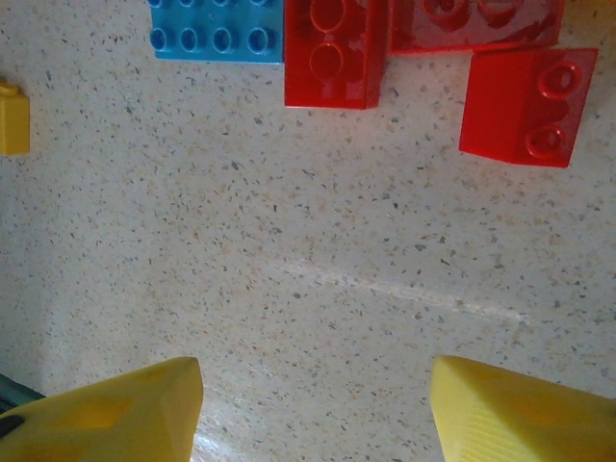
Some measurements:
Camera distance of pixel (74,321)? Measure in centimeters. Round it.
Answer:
30 cm
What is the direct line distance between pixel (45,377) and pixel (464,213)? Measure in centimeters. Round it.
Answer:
41 cm
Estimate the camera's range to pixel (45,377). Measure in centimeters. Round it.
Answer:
36 cm
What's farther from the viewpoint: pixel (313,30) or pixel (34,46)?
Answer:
pixel (34,46)
